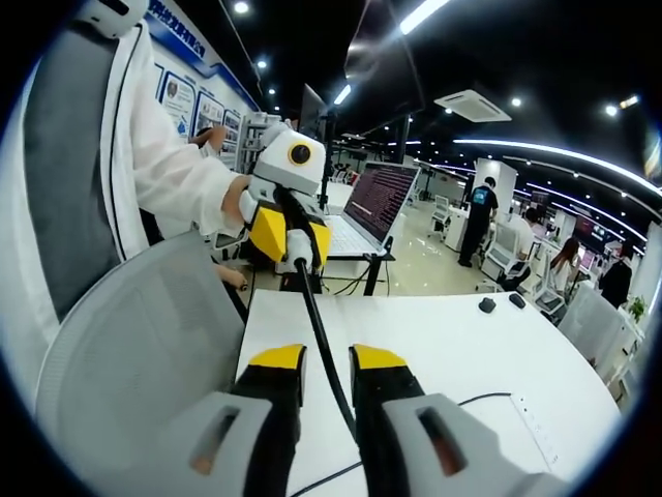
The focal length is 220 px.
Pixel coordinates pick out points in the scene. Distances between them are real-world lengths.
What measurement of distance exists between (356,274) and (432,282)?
1.079m

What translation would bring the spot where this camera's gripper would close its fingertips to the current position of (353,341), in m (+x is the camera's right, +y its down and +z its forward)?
(0.045, 0.144, 0.334)

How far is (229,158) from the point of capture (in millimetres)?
3063

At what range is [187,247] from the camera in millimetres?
320

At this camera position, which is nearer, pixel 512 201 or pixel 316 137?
pixel 316 137

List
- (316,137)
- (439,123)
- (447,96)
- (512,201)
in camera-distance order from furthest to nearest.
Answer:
1. (512,201)
2. (439,123)
3. (447,96)
4. (316,137)

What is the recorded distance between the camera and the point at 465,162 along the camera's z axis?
4.900 meters

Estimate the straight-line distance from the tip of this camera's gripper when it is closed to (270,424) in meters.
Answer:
0.081

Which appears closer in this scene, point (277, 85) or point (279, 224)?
point (279, 224)

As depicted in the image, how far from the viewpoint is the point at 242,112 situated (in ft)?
9.636

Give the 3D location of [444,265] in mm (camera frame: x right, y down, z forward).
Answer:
(1756, 251, 3075)

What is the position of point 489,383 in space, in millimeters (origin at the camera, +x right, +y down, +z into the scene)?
(370, 314, 334)

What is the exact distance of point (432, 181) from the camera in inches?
211.16

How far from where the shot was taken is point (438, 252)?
11.841 feet

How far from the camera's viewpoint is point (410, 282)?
2.453 meters

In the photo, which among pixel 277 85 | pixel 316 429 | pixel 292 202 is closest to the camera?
pixel 292 202

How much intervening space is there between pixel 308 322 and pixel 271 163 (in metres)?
0.383

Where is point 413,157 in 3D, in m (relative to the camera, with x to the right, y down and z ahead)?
(2.237, -2.508, 5.312)

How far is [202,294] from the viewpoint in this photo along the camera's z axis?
0.334 meters

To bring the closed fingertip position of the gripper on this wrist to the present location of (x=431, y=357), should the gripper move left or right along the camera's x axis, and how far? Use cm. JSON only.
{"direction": "right", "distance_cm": 23.0}

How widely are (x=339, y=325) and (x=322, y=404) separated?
0.220 metres

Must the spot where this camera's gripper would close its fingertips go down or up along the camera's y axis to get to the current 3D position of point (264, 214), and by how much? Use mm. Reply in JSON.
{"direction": "up", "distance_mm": 88}

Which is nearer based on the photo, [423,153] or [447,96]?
[447,96]

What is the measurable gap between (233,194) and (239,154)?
402.7cm

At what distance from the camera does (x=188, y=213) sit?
292 mm

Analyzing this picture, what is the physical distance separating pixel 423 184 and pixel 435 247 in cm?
244.9

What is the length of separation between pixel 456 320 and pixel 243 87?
3833 millimetres
